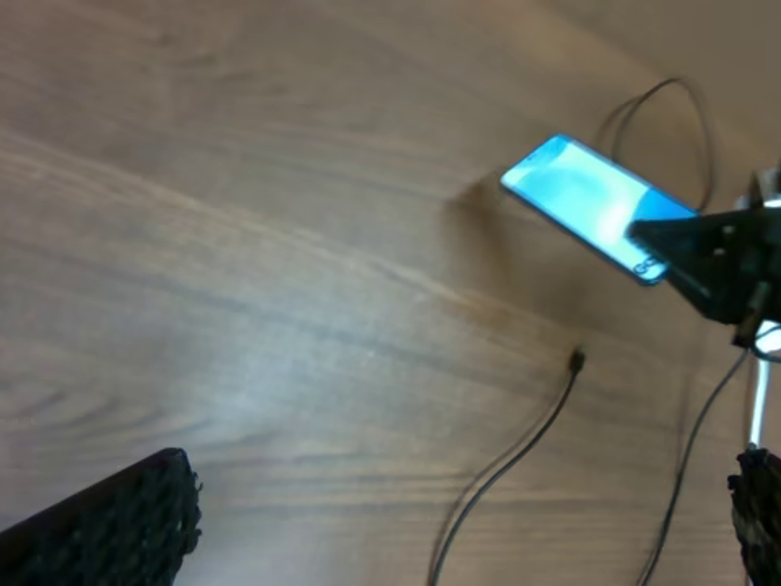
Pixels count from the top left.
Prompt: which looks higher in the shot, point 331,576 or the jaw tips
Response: the jaw tips

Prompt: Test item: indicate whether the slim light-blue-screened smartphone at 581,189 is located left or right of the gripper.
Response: right

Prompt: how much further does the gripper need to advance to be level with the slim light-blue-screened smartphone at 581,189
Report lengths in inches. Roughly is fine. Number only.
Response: 13

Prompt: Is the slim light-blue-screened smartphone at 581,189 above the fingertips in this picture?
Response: yes

